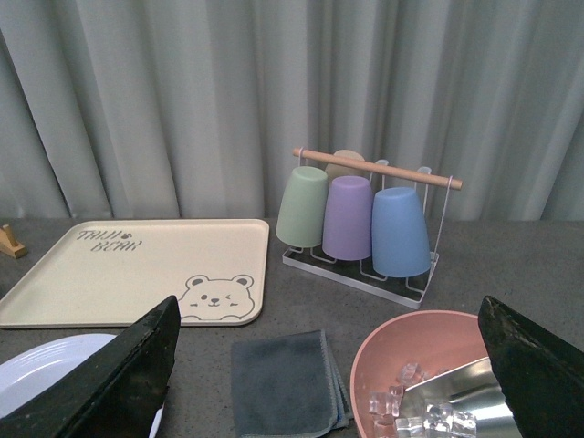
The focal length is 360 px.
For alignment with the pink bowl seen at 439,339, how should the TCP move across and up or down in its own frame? Aligning the claw with the pink bowl seen at 439,339 in gripper coordinates takes 0.148 m to the right and 0.232 m down.
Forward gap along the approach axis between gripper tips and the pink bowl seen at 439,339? About 0.197 m along the axis.
